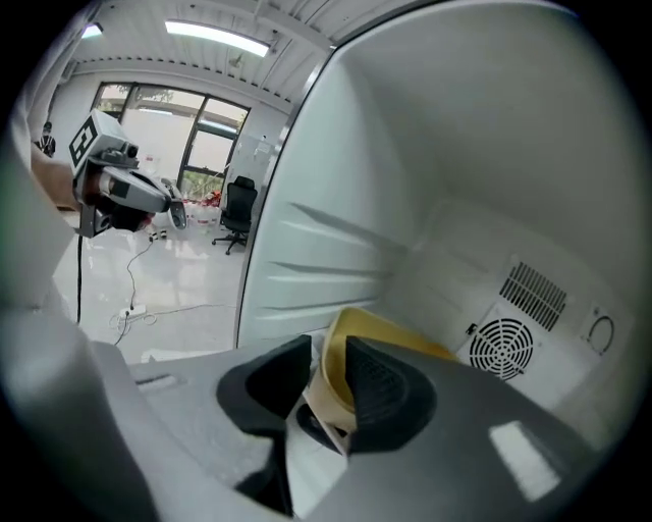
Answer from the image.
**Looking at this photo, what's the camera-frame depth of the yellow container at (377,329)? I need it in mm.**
About 147 mm.

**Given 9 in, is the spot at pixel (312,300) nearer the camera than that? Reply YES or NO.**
YES

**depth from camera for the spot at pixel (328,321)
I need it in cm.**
The spot at pixel (328,321) sits about 17.3 cm away.

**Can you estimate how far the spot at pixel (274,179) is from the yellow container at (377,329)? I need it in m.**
approx 0.159 m

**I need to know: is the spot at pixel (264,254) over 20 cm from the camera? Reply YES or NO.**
NO

